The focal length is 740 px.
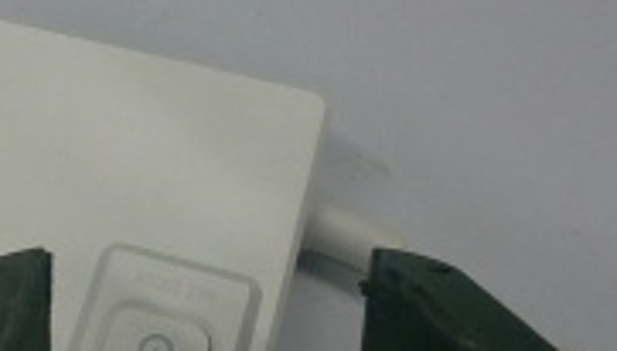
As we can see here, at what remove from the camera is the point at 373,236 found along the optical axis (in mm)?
152

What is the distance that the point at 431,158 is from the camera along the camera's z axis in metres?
0.176

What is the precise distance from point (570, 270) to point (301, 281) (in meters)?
0.056

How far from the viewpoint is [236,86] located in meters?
0.149

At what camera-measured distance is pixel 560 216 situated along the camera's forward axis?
0.568ft

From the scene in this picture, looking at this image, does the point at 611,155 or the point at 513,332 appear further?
the point at 611,155

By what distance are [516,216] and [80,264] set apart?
9.5 centimetres

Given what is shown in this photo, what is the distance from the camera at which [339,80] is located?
7.20 inches

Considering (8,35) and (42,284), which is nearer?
(42,284)

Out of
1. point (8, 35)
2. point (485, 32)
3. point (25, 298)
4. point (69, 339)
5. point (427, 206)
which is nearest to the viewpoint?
point (25, 298)

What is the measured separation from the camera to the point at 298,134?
14.5 centimetres

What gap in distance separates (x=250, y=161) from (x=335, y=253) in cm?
2.8

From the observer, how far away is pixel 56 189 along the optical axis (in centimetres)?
13.2

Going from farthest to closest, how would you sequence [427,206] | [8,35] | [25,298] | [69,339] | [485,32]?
1. [485,32]
2. [427,206]
3. [8,35]
4. [69,339]
5. [25,298]

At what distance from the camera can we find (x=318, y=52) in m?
0.186

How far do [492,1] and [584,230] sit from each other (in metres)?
0.062

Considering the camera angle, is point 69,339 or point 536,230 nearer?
point 69,339

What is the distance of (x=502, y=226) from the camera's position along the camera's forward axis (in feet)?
0.557

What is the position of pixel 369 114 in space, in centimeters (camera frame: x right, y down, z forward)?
(1.3, -1.3, 17.9)

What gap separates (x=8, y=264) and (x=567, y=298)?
4.67 inches

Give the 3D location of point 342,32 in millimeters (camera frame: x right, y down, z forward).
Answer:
(7, -34, 189)

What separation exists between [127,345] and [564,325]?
9.0 cm

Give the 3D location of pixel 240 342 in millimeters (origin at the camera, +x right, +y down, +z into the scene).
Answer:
(-11, 28, 122)
